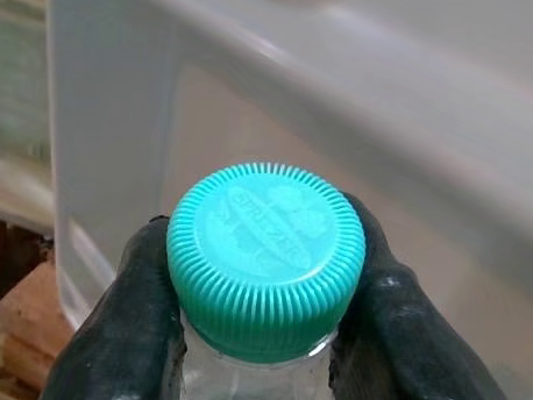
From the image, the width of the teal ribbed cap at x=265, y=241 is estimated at 3.0 cm.
